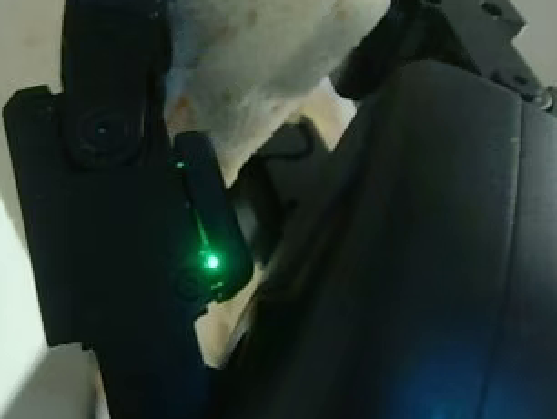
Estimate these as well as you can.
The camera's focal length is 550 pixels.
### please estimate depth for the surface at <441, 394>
Close to 0.057 metres.

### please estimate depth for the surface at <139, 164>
Close to 0.077 metres.

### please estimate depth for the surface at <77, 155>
Close to 0.074 metres.

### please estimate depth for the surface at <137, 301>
Close to 0.073 metres.

